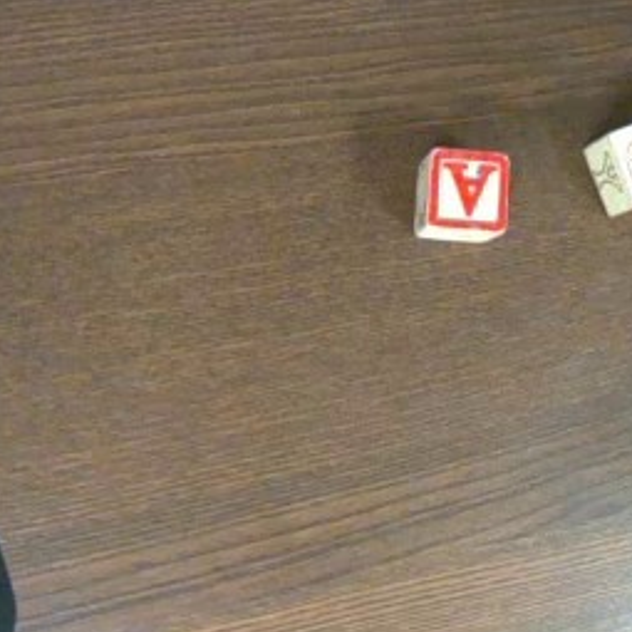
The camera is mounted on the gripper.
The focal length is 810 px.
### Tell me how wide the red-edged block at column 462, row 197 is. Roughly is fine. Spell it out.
three centimetres

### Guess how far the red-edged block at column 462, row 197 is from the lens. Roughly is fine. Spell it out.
twenty-nine centimetres

